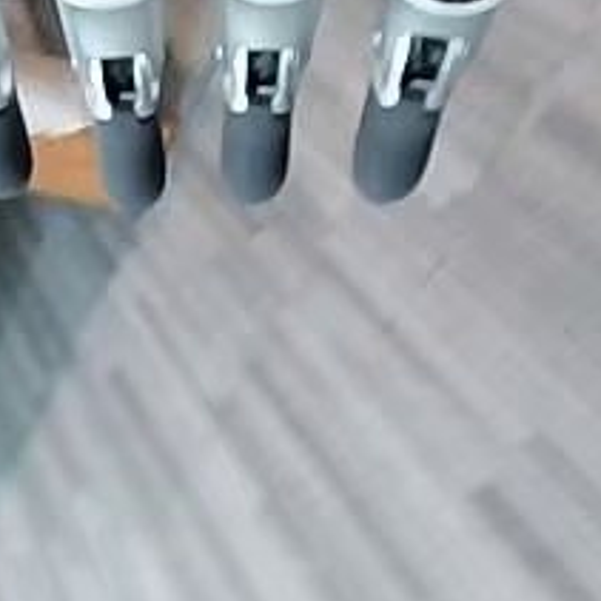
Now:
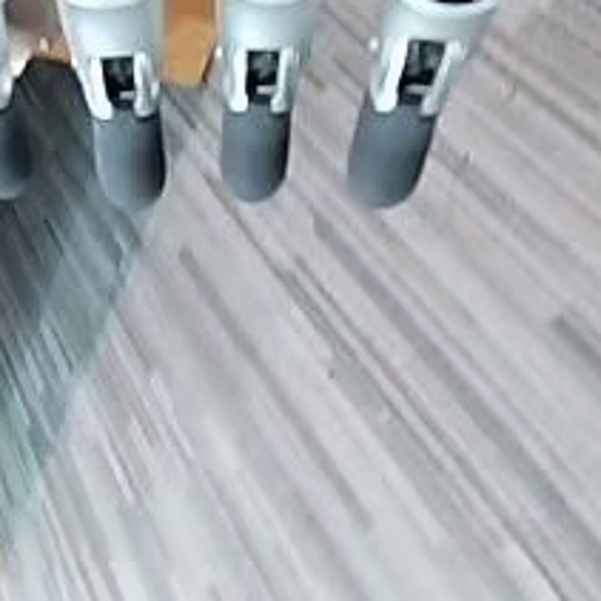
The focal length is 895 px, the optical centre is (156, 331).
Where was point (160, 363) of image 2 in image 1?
[88, 480]
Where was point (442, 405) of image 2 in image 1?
[369, 565]
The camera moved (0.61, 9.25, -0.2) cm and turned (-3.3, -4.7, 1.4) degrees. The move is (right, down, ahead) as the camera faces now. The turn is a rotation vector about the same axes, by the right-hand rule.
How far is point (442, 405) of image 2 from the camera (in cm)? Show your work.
In image 1: (369, 565)
Lens distortion: small
With the camera's turn undone = (369, 565) rotated by (3.3, 4.7, -1.4) degrees = (450, 509)
Shift in y = 509 - 405 = 104 px
Pixels from centre = 509 - 331 = 178 px
Depth = (focal length × move down - pixels from centre × move ahead) / shift = (895 × 9.25 - 178 × (-0.2)) / 104 = (8278.75 - (-35.6)) / 104 = 8314.35 / 104 = 79.9 cm
